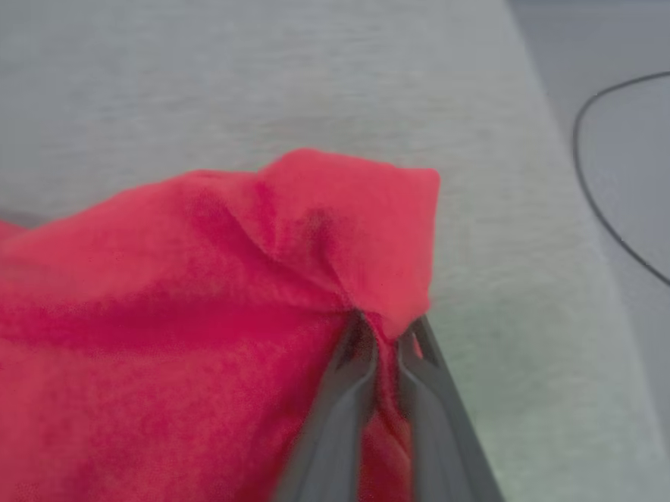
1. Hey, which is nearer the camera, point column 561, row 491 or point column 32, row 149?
point column 561, row 491
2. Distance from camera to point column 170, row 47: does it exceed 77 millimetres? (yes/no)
Yes.
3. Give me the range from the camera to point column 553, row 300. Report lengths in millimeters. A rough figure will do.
155
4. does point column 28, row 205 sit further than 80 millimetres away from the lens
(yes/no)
Yes.
